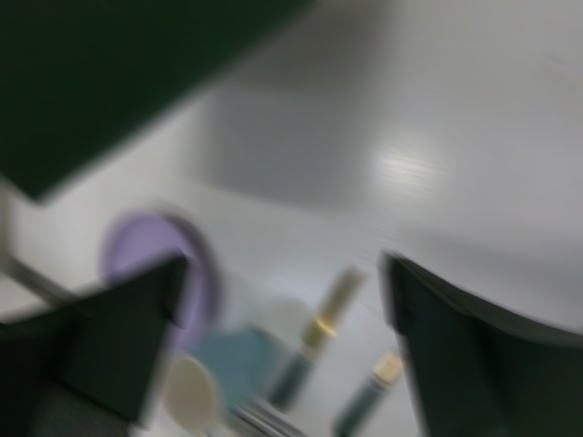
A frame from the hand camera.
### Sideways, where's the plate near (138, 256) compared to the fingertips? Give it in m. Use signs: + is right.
-0.228

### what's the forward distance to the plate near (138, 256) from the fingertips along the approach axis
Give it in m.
0.203

